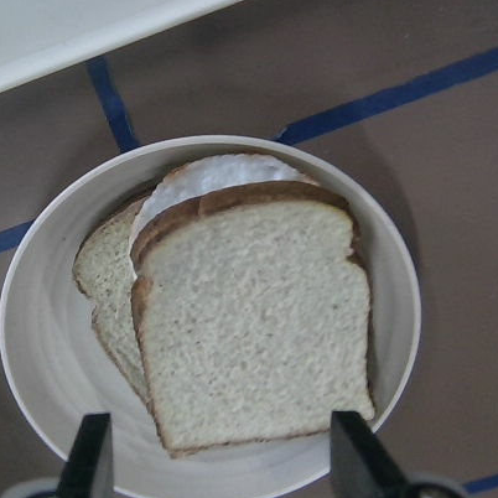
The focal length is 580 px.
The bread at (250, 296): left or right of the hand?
right
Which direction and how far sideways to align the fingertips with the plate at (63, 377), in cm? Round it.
left: 7 cm
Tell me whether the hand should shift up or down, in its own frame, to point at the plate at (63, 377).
down
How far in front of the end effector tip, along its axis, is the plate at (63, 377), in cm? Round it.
13 cm
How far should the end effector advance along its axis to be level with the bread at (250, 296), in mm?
86 mm
